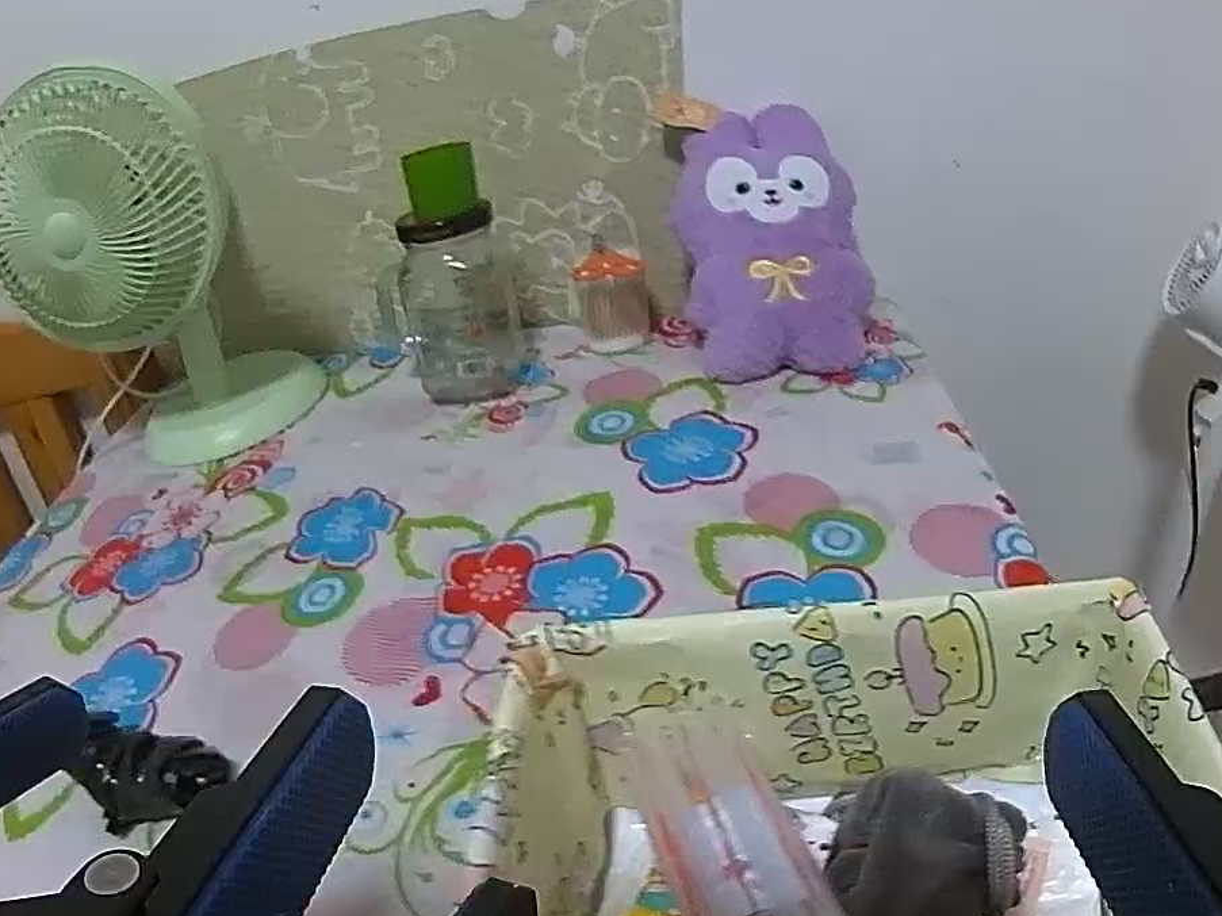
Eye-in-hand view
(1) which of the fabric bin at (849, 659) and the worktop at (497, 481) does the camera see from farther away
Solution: The worktop.
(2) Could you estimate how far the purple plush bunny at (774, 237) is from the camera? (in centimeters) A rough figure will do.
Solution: 57 centimeters.
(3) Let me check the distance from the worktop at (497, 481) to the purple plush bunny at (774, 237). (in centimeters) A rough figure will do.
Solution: 25 centimeters.
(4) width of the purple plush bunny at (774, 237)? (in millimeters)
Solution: 131 millimeters.
